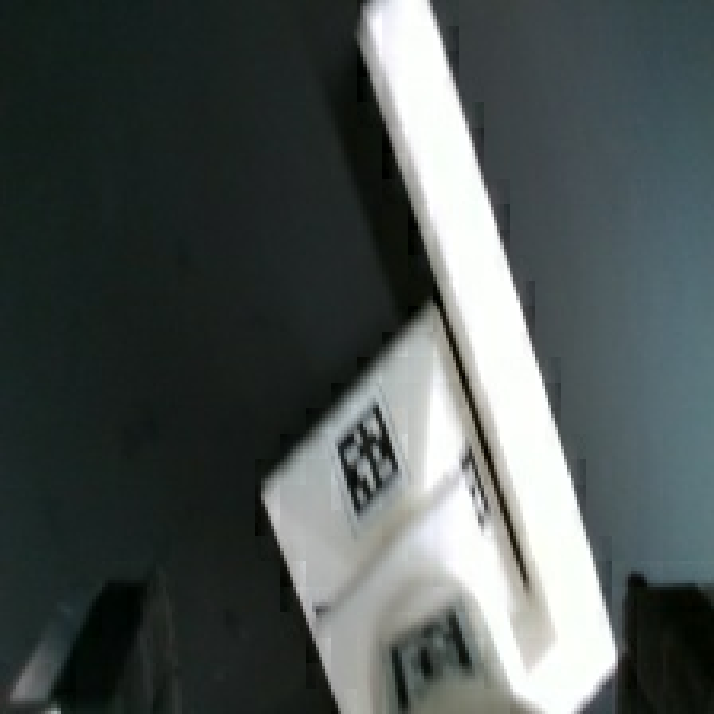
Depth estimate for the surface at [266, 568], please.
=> Measured from the camera, the surface at [266, 568] is 220 millimetres away.
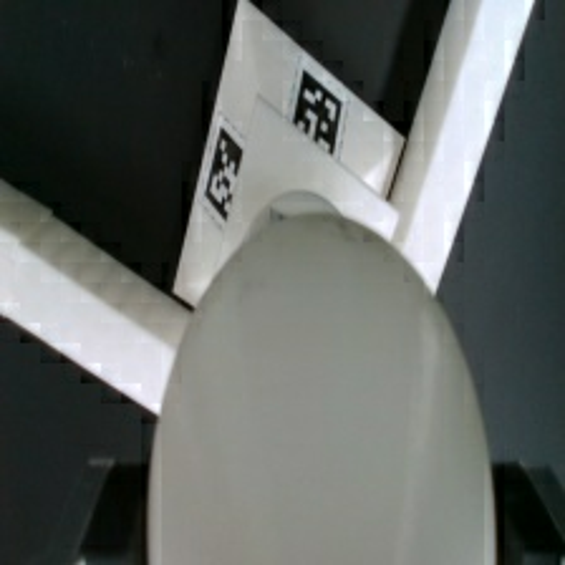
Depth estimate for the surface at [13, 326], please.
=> Measured from the camera, the surface at [13, 326] is 200 millimetres away.
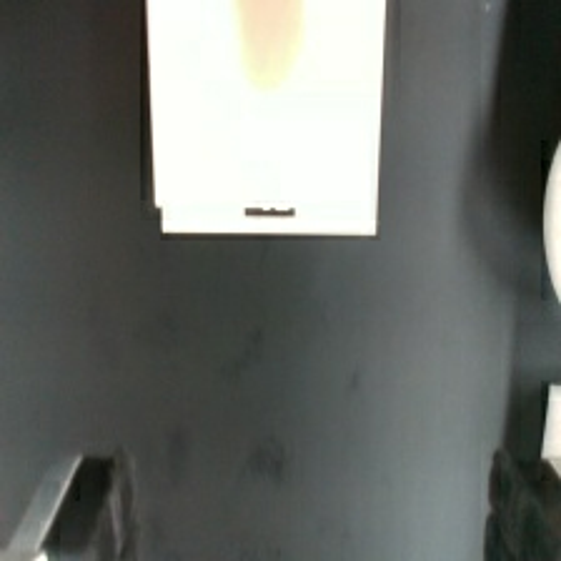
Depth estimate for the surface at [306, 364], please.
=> Measured from the camera, the surface at [306, 364] is 178 millimetres away.
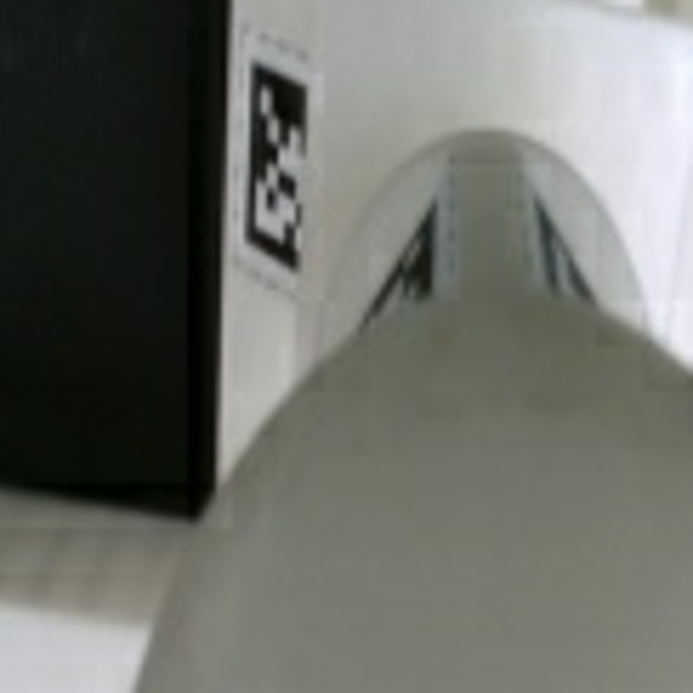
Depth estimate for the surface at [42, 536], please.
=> Measured from the camera, the surface at [42, 536] is 175 millimetres away.
